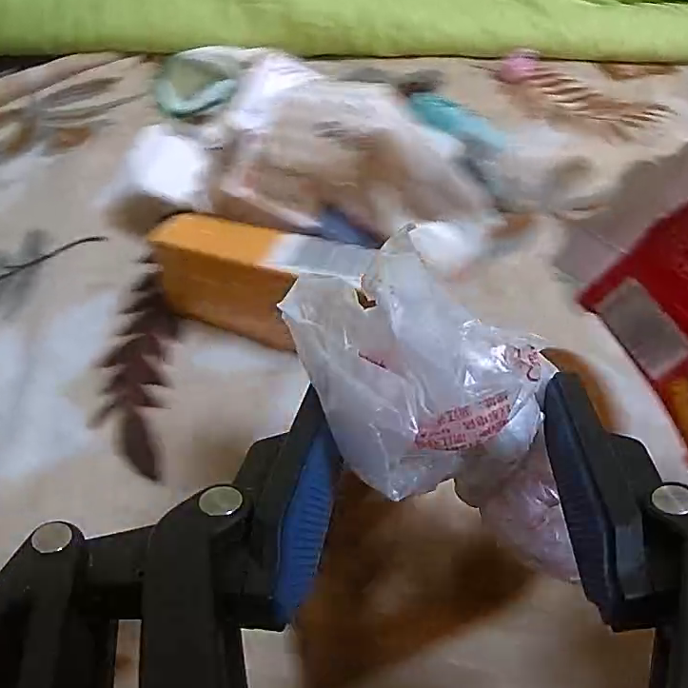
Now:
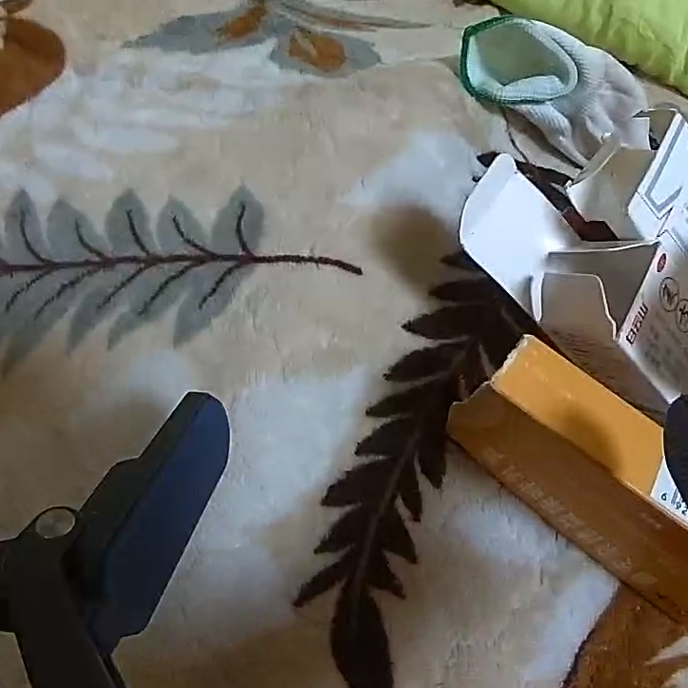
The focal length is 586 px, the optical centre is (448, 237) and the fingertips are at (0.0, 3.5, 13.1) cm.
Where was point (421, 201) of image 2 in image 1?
[140, 189]
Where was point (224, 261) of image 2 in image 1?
[26, 267]
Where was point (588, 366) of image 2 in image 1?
[242, 221]
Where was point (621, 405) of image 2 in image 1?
[264, 231]
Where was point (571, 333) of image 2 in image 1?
[225, 209]
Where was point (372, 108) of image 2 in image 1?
[102, 151]
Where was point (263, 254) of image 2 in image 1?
[48, 253]
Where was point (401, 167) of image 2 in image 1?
[121, 175]
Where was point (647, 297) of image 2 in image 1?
[250, 161]
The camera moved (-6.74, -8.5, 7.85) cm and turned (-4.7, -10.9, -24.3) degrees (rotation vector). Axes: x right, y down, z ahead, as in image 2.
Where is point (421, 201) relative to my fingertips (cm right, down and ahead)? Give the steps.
In image 1: (140, 189)
Lens distortion: too large to triangulate
Depth by eye: about 21.0 cm
Right of the camera = (x - centre x) * depth / focal length = (421 - 448) * 21.0 / 586 = -1.0 cm
Down from the camera = (y - centre y) * depth / focal length = (201 - 237) * 21.0 / 586 = -1.3 cm
Offset = (right, down, depth) - fingertips = (-1.0, -1.3, 21.0) - (0.0, 3.5, 13.1) = (-1.0, -4.8, 7.9) cm
Between the fingers? no
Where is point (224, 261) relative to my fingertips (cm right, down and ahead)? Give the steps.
In image 1: (26, 267)
Lens distortion: too large to triangulate
Depth by eye: about 17.3 cm
Right of the camera: about -7.0 cm
Down from the camera: about 0.7 cm
Offset = (right, down, depth) - fingertips = (-7.0, 0.7, 17.3) - (0.0, 3.5, 13.1) = (-7.0, -2.8, 4.2) cm
Between the fingers? no
